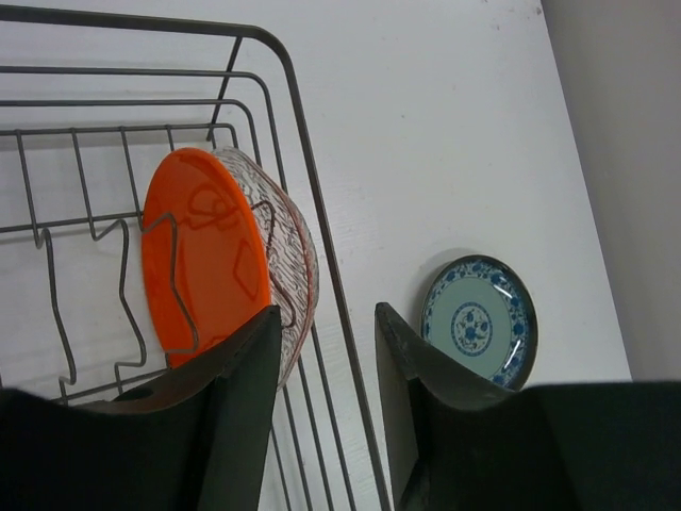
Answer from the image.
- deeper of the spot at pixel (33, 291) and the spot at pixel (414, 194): The spot at pixel (414, 194).
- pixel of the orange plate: (203, 261)
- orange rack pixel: Not found.
